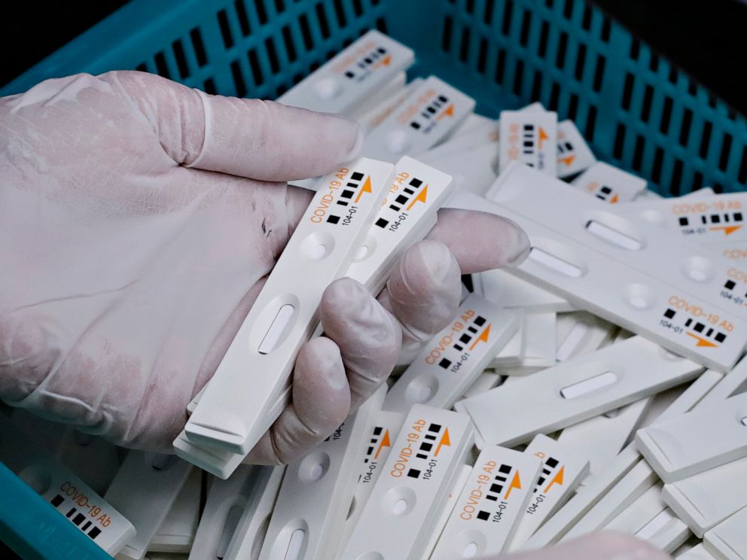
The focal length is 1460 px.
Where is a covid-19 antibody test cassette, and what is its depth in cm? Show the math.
Pixel: (288, 311)
Edge pixels: (188, 458), (371, 160)
Size in the image = √((371 − 188)² + (458 − 160)²) = 350 px
True size ≈ 7.2 cm
Depth = focal length × true size ÷ size in the image = 1460 × 7.2 ÷ 350 = 30.0 cm
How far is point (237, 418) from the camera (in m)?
0.28
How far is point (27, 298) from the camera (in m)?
0.29
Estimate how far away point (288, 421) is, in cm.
30.4
